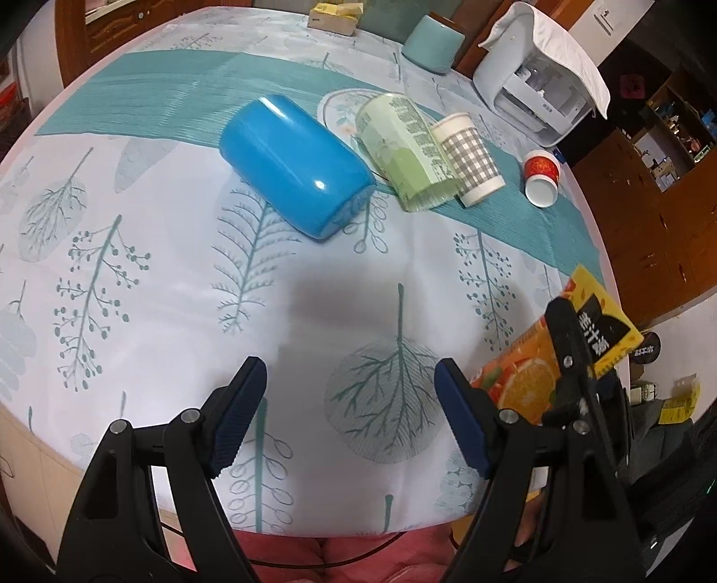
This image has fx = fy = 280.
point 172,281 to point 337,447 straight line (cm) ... 18.4
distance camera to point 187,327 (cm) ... 18.1
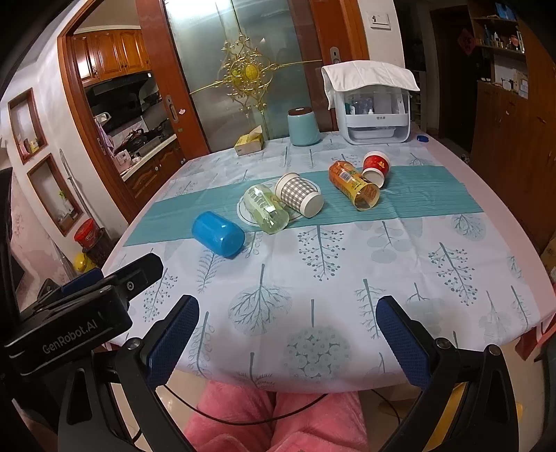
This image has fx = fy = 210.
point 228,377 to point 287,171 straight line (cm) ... 67.3
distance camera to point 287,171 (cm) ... 75.5
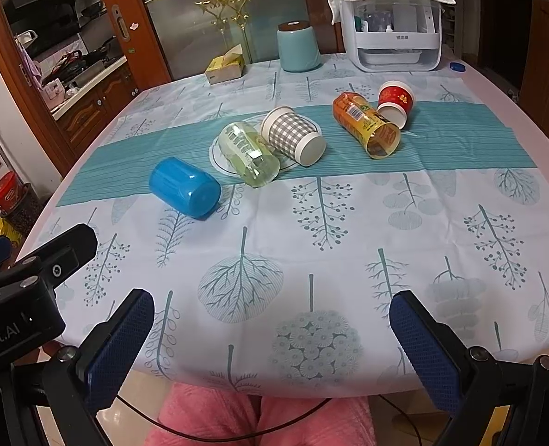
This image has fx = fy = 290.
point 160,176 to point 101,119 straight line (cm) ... 201.5
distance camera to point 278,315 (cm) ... 35.3
